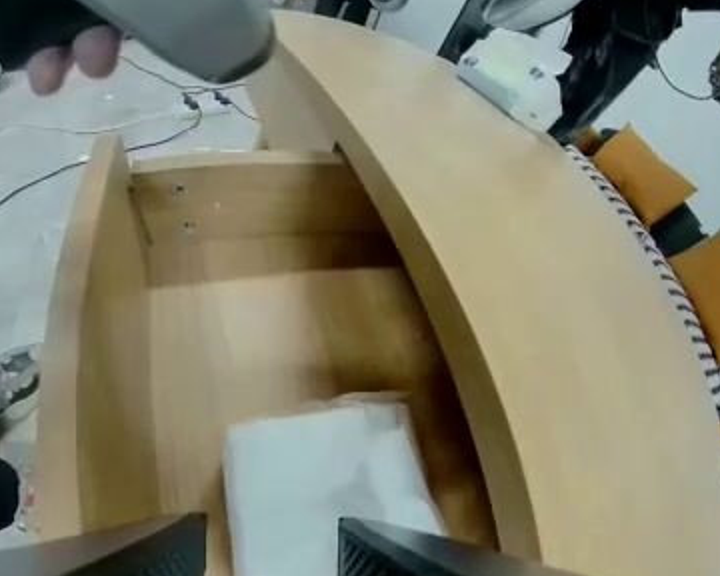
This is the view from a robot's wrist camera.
* **lens-to-point 97,385 distance:** 0.076 m
* **lens-to-open wooden drawer at pixel 107,323 distance:** 0.096 m
* **lens-to-point 87,271 distance:** 0.086 m
